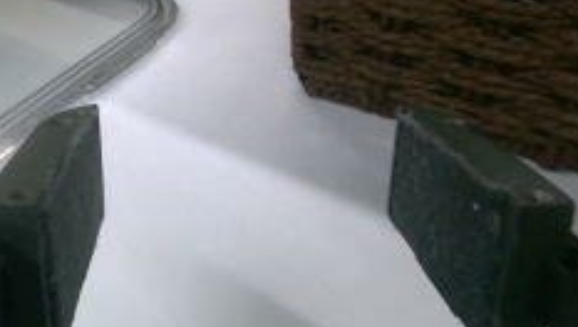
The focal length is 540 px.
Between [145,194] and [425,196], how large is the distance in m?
0.097

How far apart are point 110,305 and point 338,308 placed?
5.7 cm

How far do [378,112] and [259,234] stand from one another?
0.063 m

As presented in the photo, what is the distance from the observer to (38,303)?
6.6 cm

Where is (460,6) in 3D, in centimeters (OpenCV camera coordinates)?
(4.6, -4.4, 15.4)

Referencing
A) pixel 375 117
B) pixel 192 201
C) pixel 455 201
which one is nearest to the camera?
pixel 455 201

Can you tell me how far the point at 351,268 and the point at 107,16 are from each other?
0.166 m

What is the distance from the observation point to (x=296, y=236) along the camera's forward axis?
15.3cm

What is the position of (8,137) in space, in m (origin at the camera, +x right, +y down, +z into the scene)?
(-0.098, -0.009, 0.177)

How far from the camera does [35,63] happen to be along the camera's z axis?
21.2 centimetres

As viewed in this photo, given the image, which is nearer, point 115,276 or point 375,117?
point 115,276

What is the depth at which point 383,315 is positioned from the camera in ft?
0.451

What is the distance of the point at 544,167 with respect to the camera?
17.2 centimetres

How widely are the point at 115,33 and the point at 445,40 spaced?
139 millimetres

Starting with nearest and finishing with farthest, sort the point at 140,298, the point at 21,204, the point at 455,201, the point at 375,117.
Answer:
the point at 21,204 → the point at 455,201 → the point at 140,298 → the point at 375,117

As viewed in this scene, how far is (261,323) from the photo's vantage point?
13.5 centimetres

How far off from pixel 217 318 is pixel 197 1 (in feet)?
0.542

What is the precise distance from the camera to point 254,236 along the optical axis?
154 millimetres

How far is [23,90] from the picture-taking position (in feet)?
0.649

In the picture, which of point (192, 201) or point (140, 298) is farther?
point (192, 201)

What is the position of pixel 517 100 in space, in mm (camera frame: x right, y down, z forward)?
(64, -18, 163)

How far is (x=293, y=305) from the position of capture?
0.454ft

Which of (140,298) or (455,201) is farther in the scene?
(140,298)
